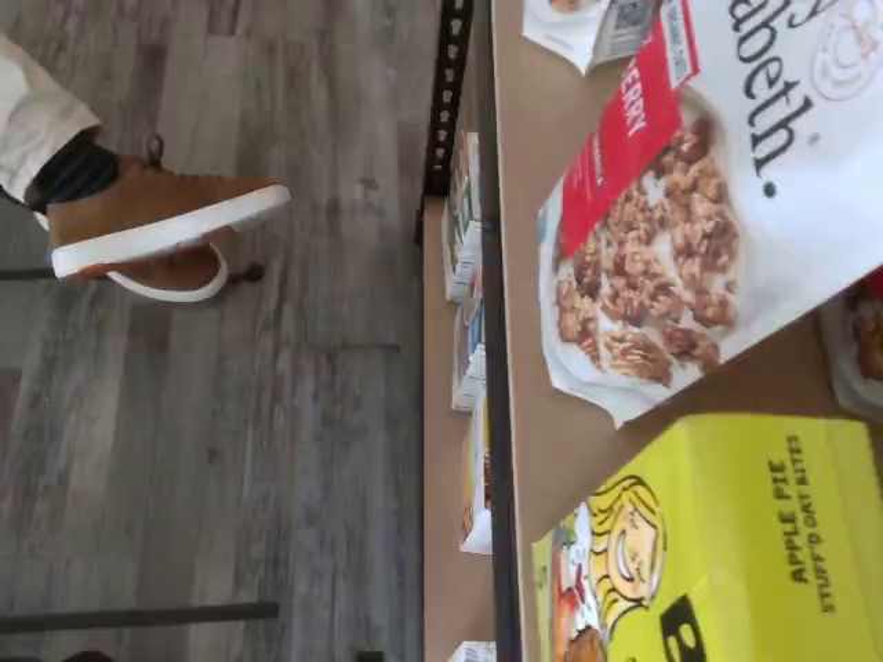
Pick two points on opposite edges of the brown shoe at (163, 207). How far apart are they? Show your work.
Actual size ≈ 11.8 cm
Edge pixels: (149, 161), (176, 246)
Apparent size = √((176 - 149)² + (246 - 161)²) = 89 px
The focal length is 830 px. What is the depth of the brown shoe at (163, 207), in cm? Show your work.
Distance = focal length · actual size / apparent size = 830 · 11.8 / 89 = 110.0 cm
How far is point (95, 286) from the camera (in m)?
1.187
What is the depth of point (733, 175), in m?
0.249
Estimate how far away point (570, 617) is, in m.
0.278
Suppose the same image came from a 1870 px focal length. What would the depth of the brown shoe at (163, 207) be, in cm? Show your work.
Distance = focal length · actual size / apparent size = 1870 · 11.8 / 89 = 247.9 cm
